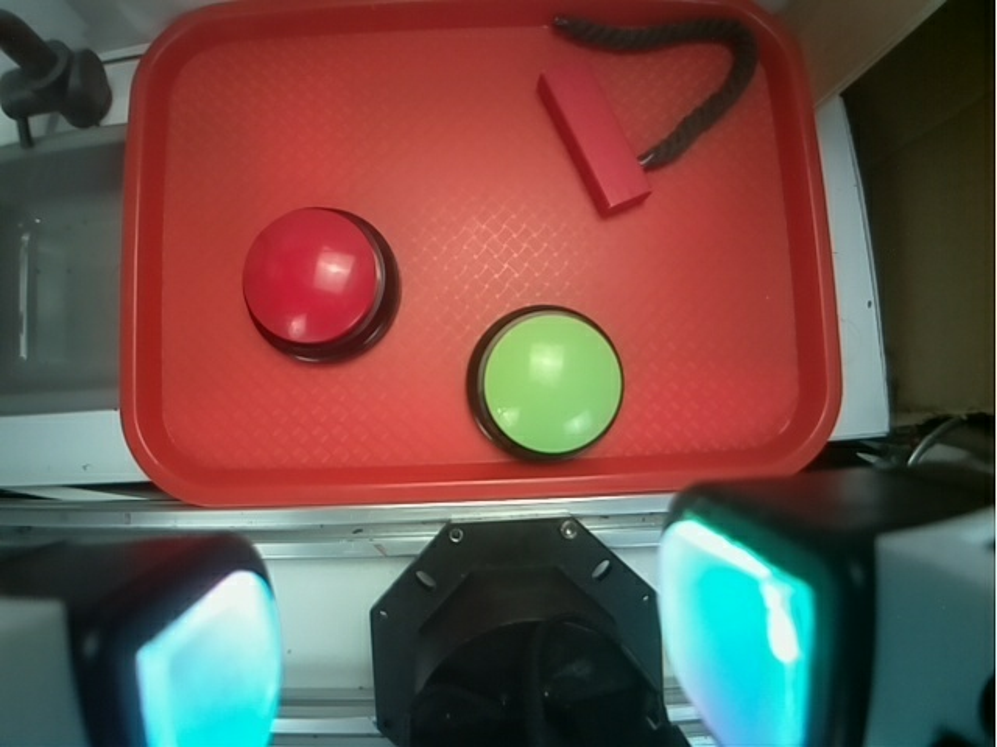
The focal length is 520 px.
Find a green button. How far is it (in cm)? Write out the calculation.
Location: (550, 380)
Edges: (468, 383), (623, 383)
Span in the image = 623 - 468 = 155 px
True span ≈ 8.1 cm
Distance = focal length * true span / span in the image = 520 * 8.1 / 155 = 27.2 cm
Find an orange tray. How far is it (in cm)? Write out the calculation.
Location: (468, 466)
Edges: (123, 253), (829, 253)
Span in the image = 829 - 123 = 706 px
True span ≈ 41.0 cm
Distance = focal length * true span / span in the image = 520 * 41.0 / 706 = 30.2 cm
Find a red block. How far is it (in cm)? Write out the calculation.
Location: (592, 140)
Edges: (557, 65), (628, 206)
Span in the image = sqrt((628 - 557)^2 + (206 - 65)^2) = 158 px
True span ≈ 9.3 cm
Distance = focal length * true span / span in the image = 520 * 9.3 / 158 = 30.6 cm
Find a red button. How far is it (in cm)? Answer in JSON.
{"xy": [315, 279], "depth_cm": 26.3}
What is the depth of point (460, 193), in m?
0.299
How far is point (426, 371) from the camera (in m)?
0.297
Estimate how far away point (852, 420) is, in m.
0.301
